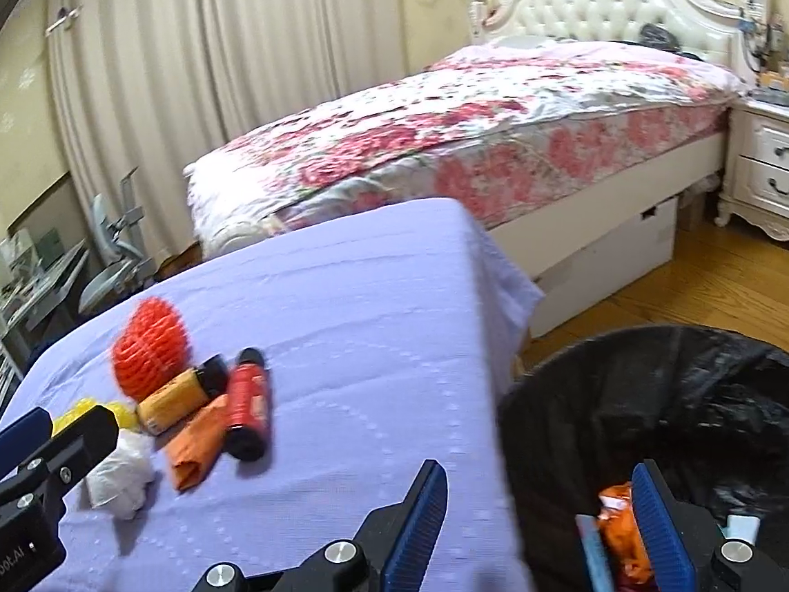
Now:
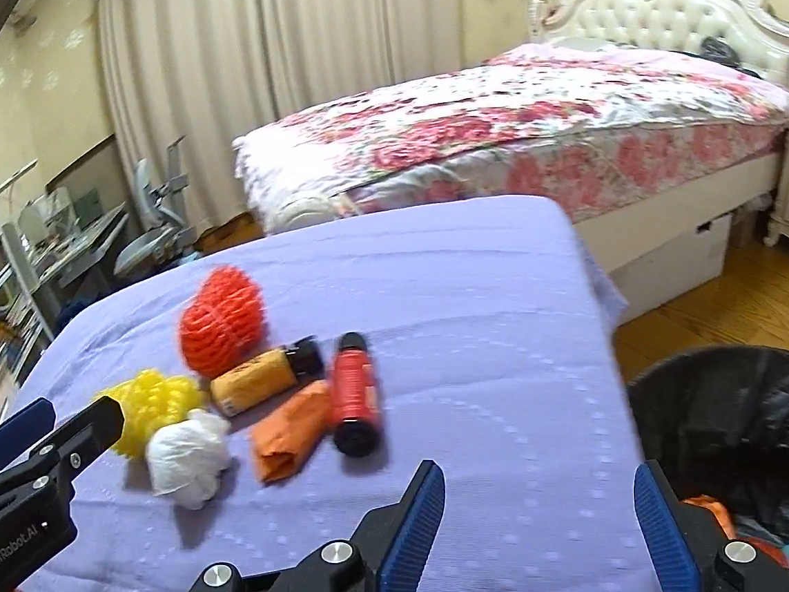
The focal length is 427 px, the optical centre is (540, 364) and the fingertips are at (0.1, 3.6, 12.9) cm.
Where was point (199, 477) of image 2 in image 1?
[127, 489]
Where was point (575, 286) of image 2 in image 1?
[455, 282]
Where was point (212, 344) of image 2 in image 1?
[140, 370]
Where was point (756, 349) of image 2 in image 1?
[669, 327]
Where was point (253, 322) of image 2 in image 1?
[175, 347]
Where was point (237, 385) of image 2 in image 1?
[158, 406]
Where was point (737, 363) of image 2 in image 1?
[649, 343]
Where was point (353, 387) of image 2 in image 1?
[241, 397]
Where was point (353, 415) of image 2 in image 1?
[238, 423]
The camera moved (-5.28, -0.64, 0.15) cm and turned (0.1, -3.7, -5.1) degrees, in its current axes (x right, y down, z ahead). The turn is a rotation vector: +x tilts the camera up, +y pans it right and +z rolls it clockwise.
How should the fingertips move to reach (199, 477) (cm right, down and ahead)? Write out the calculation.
Same point in image 1: (127, 489)
Lens distortion: too large to triangulate
Depth by eye: about 14.7 cm
Right of the camera: about -16.0 cm
Down from the camera: about 5.3 cm
From the fingertips = (right, down, depth) - fingertips = (-16.0, 5.3, 14.7) - (0.1, 3.6, 12.9) = (-16.1, 1.7, 1.8) cm
Between the fingers? no
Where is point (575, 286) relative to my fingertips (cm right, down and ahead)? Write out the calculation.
Same point in image 1: (455, 282)
Lens distortion: small
Corrected for the turn = (455, 282) rotated by (-0.1, 3.7, 5.1) degrees = (491, 278)
Parallax in x = 491 - 575 = -84 px
Pixels from centre = 491 - 540 = -49 px
Depth = (focal length * move right - pixels from centre * move ahead) / parallax = (427 * (-5.28) - (-49) * 0.15) / (-84) = (-2254.56 - (-7.35)) / (-84) = -2247.21 / (-84) = 26.8 cm
Right of the camera = (x - centre x) * depth / focal length = (575 - 540) * 26.8 / 427 = 2.2 cm
Down from the camera = (y - centre y) * depth / focal length = (286 - 364) * 26.8 / 427 = -4.9 cm
From the fingertips = (right, down, depth) - fingertips = (2.2, -4.9, 26.8) - (0.1, 3.6, 12.9) = (2.1, -8.5, 13.9) cm
Between the fingers? no
